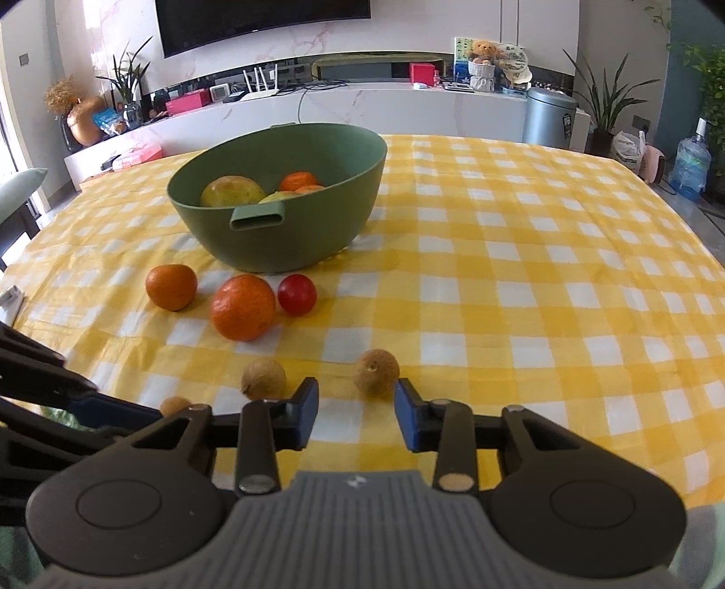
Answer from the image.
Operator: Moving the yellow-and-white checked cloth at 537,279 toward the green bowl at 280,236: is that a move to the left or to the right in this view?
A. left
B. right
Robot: A
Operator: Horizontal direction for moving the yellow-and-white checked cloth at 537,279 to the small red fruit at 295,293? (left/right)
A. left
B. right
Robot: A
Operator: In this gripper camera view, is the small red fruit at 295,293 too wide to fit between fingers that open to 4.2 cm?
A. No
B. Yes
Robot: A
